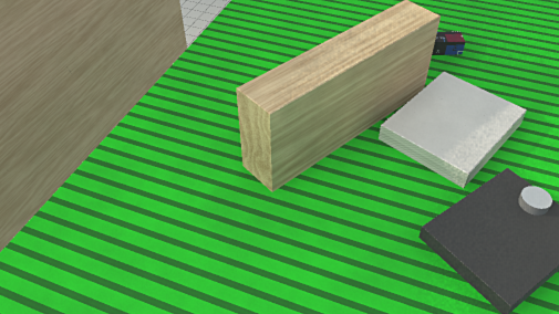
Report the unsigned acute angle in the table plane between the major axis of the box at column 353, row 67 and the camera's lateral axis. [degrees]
41
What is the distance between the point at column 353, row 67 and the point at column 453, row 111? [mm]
132
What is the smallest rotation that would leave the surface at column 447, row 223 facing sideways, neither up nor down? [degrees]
90
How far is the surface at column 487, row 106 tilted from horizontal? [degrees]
0
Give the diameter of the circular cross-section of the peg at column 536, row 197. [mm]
24
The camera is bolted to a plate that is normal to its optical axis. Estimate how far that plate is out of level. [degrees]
44
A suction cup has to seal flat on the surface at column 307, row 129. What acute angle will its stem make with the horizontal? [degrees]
0
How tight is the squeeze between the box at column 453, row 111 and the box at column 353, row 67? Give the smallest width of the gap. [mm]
8
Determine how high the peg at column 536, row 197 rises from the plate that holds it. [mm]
9
